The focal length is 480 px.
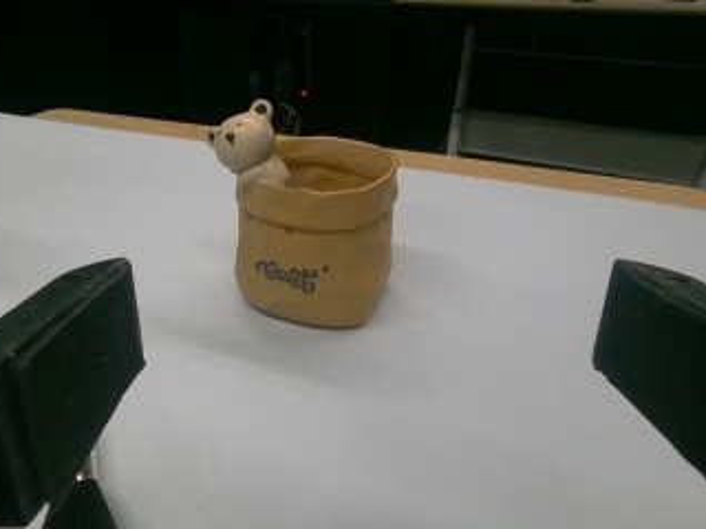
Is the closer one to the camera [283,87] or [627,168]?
[627,168]

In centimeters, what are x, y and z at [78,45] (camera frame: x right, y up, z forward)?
(-78.9, 63.1, 132.6)

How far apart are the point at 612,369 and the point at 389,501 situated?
108 mm

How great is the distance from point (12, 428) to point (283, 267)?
0.169 metres

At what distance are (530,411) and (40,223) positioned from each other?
343 millimetres

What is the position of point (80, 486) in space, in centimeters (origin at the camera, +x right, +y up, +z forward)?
(-9.3, -7.6, 15.8)

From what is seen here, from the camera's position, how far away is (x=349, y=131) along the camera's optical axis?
179.7 cm

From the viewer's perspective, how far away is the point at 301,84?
1988 mm

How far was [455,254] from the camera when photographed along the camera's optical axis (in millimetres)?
305

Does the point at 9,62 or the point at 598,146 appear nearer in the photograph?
the point at 9,62

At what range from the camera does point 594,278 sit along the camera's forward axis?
28.3cm

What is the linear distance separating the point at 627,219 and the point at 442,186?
133 millimetres

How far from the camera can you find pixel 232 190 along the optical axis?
0.387 m

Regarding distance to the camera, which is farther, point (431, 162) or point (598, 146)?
point (598, 146)

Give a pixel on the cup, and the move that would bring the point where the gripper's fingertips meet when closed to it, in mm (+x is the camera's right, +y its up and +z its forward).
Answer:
(318, 247), offset (-18, 14, 102)

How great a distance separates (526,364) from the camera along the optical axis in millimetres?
226

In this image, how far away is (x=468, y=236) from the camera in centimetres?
32.3

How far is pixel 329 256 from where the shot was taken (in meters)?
0.217
